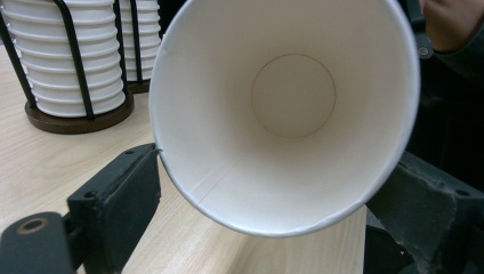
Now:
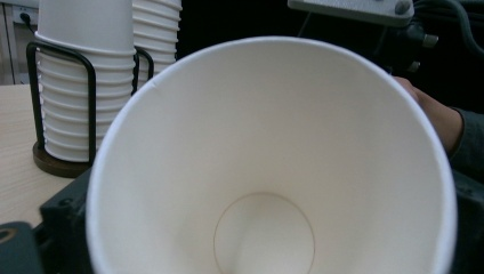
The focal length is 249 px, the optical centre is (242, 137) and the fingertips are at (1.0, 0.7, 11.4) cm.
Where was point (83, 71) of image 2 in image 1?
[55, 10]
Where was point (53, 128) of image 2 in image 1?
[40, 83]
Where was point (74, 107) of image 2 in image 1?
[56, 56]
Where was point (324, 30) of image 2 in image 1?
out of view
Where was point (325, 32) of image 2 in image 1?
out of view
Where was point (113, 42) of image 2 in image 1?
out of view
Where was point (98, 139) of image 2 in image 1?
[92, 90]
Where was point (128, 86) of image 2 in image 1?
[111, 26]
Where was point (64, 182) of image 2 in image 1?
[66, 138]
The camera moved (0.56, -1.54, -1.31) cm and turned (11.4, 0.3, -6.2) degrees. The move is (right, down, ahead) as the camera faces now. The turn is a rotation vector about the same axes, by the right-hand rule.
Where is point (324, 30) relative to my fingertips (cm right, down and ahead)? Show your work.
Same point in image 1: out of view, so can't triangulate
Depth by eye ~ 13.4 cm
Right of the camera = (x - centre x) * depth / focal length = (324 - 242) * 13.4 / 249 = 4.4 cm
Down from the camera = (y - centre y) * depth / focal length = (30 - 137) * 13.4 / 249 = -5.8 cm
Offset = (right, down, depth) - fingertips = (4.4, -5.8, 13.4) - (1.0, 0.7, 11.4) = (3.4, -6.5, 2.0) cm
Between the fingers? no
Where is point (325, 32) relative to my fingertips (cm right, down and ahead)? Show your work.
Same point in image 1: out of view, so can't triangulate
Depth by eye ~ 13.4 cm
Right of the camera = (x - centre x) * depth / focal length = (325 - 242) * 13.4 / 249 = 4.5 cm
Down from the camera = (y - centre y) * depth / focal length = (32 - 137) * 13.4 / 249 = -5.7 cm
Offset = (right, down, depth) - fingertips = (4.5, -5.7, 13.4) - (1.0, 0.7, 11.4) = (3.5, -6.4, 2.0) cm
Between the fingers? no
